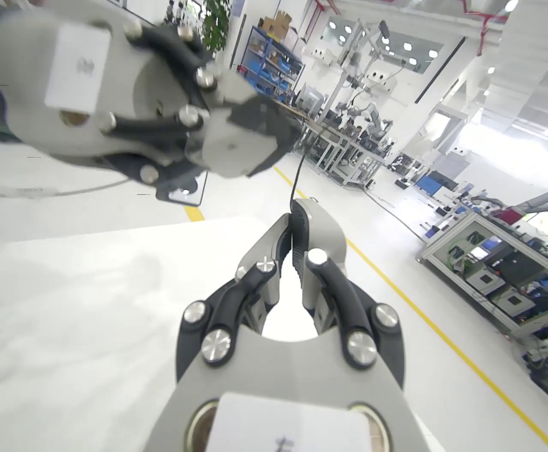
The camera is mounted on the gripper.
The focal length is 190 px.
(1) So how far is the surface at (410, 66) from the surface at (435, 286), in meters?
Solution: 5.874 meters or so.
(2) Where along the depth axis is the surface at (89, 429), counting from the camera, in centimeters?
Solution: It's about 17.5 centimeters away.
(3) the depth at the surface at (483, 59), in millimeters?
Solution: Roughly 4612 millimeters.
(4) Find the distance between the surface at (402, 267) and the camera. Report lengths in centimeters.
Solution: It's roughly 238.6 centimeters from the lens.
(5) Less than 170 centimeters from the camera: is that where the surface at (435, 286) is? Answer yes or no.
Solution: No.
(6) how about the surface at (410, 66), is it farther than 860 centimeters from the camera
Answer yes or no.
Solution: No.
